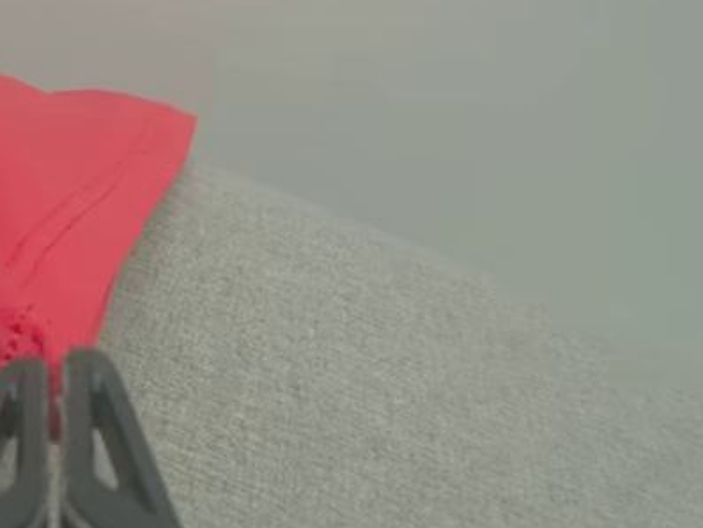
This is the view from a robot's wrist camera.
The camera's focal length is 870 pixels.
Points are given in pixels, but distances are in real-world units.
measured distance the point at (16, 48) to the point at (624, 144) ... 13.9 in
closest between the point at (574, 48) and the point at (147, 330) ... The point at (147, 330)
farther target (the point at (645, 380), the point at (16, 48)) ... The point at (16, 48)
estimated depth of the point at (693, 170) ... 21.7 in
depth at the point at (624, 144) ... 21.4 in
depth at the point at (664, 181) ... 21.9 in
